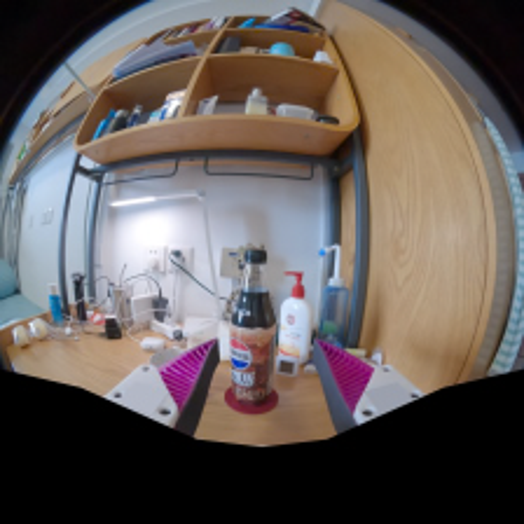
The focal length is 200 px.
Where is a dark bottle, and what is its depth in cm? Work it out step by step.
Location: (253, 323)
Endpoints: (232, 326), (274, 326)
Span in the image = 274 - 232 = 42 px
Actual span ≈ 5.3 cm
Distance = focal length · actual span / span in the image = 200 · 5.3 / 42 = 25.2 cm
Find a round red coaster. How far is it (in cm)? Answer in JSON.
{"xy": [272, 401], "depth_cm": 27.8}
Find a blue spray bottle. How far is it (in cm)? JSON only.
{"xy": [335, 295], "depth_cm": 48.1}
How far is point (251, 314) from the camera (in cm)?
24.1
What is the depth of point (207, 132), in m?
0.408
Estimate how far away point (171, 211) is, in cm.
61.9
